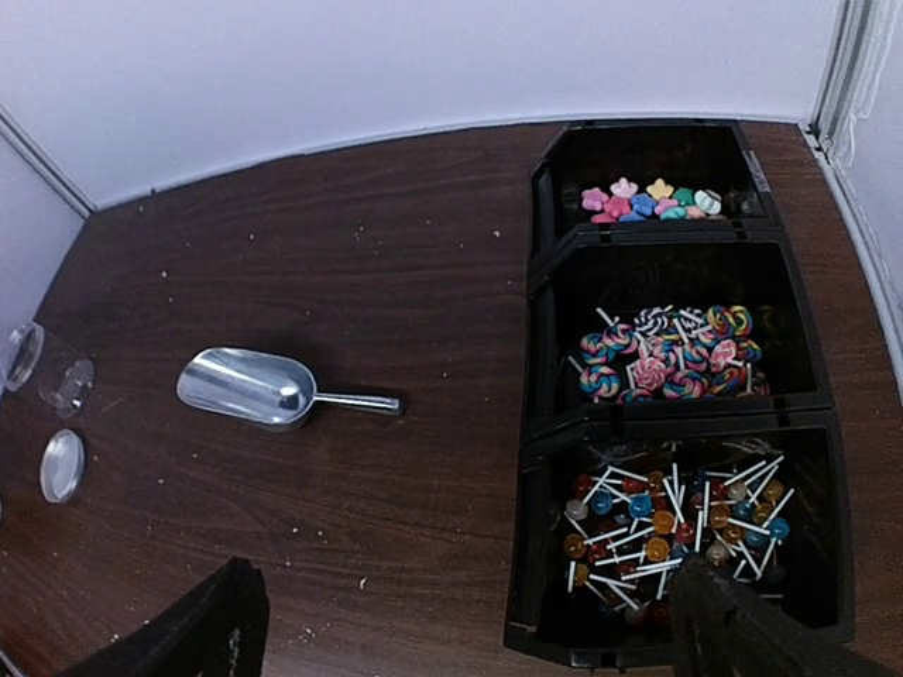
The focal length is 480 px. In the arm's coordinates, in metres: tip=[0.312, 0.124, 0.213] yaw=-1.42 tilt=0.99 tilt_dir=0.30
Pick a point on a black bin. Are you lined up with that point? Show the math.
Black bin: at (553, 624)
Where the gripper would land if it went straight down: (537, 596)
Gap right in the image ≈ 0.008 m
Gap up in the image ≈ -0.016 m
Image right, in the arm's axes = (cos(yaw), sin(yaw)) = (cos(-1.42), sin(-1.42)) = (0.150, -0.989)
Image up, in the arm's axes = (-sin(yaw), cos(yaw)) = (0.989, 0.150)
Move = gap right * image right + gap up * image up = 0.008 * (0.150, -0.989) + (-0.016) * (0.989, 0.150) = (-0.015, -0.010) m
Target = tip + move = (0.312, 0.124) + (-0.015, -0.010) = (0.297, 0.114) m
Distance to move = sqrt((-0.015)^2 + (-0.010)^2) = 0.018 m
Lined up (within 0.02 m)? 0.018 < 0.02, so yes
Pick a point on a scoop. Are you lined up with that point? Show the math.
Scoop: at (264, 388)
Where the gripper would land if it went straight down: (537, 596)
Gap right in the image ≈ -0.189 m
Gap up in the image ≈ 0.145 m
Image right, in the arm's axes = (cos(yaw), sin(yaw)) = (cos(-1.42), sin(-1.42)) = (0.150, -0.989)
Image up, in the arm's axes = (-sin(yaw), cos(yaw)) = (0.989, 0.150)
Move = gap right * image right + gap up * image up = -0.189 * (0.150, -0.989) + 0.145 * (0.989, 0.150) = (0.115, 0.209) m
Target = tip + move = (0.312, 0.124) + (0.115, 0.209) = (0.427, 0.333) m
Distance to move = sqrt(0.115^2 + 0.209^2) = 0.239 m
Lined up (within 0.02 m)? 0.239 >= 0.02, so no
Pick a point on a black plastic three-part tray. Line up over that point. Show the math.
Black plastic three-part tray: at (631, 267)
Where the gripper would land if it went straight down: (537, 596)
Gap right in the image ≈ 0.080 m
Gap up in the image ≈ 0.191 m
Image right, in the arm's axes = (cos(yaw), sin(yaw)) = (cos(-1.42), sin(-1.42)) = (0.150, -0.989)
Image up, in the arm's axes = (-sin(yaw), cos(yaw)) = (0.989, 0.150)
Move = gap right * image right + gap up * image up = 0.080 * (0.150, -0.989) + 0.191 * (0.989, 0.150) = (0.201, -0.050) m
Target = tip + move = (0.312, 0.124) + (0.201, -0.050) = (0.513, 0.074) m
Distance to move = sqrt(0.201^2 + (-0.050)^2) = 0.207 m
Lined up to begin with (within 0.02 m)? 0.207 >= 0.02, so no
